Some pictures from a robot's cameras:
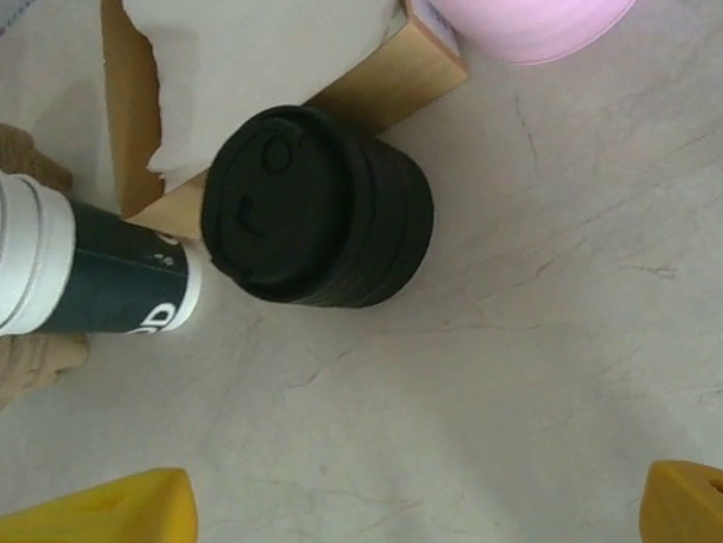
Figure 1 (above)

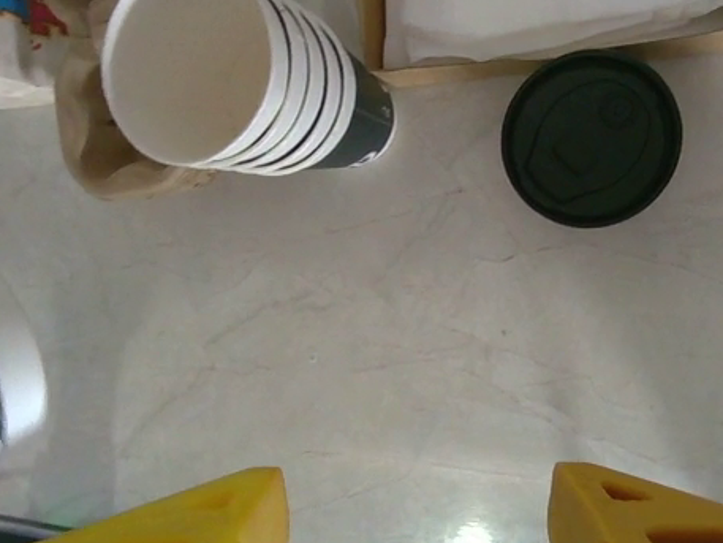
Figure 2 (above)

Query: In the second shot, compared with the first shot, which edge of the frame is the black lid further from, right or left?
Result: left
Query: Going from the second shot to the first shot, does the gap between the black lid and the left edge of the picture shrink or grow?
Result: shrink
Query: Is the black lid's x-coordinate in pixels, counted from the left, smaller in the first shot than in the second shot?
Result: yes
